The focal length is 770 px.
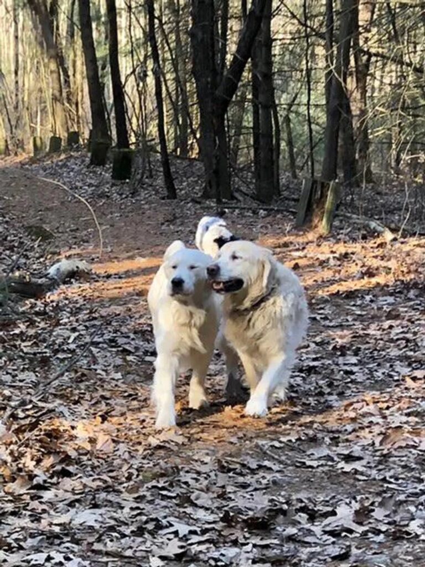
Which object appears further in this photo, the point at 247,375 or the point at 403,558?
the point at 247,375

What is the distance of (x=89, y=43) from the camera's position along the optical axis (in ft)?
73.9

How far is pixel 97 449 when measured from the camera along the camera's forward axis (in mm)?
4934

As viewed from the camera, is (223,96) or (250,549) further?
(223,96)

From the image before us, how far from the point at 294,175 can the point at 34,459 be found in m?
22.4

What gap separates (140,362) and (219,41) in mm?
14137

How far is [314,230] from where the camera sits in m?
13.8

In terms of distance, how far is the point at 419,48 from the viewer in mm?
13484

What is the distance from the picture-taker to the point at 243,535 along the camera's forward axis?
3787 millimetres

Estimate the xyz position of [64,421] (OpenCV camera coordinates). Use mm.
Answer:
(-1042, 968, 5445)

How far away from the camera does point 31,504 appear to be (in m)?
4.03

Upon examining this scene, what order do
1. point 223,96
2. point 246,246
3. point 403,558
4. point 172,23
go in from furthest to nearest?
1. point 172,23
2. point 223,96
3. point 246,246
4. point 403,558

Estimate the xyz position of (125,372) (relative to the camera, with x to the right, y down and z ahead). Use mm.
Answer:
(-785, 810, 7012)

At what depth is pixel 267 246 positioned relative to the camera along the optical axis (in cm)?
1298

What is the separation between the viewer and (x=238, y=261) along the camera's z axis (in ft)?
18.5

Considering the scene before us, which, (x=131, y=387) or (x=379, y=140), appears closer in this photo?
(x=131, y=387)

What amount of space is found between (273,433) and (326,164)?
11657mm

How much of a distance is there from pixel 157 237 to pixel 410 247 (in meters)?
4.80

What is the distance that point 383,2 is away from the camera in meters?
10.2

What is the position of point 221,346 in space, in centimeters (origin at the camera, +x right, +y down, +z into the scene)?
(7, 51, 620)

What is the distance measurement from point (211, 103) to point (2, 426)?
12.5 metres

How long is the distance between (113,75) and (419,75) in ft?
38.8

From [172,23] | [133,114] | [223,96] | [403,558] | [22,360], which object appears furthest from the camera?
[133,114]
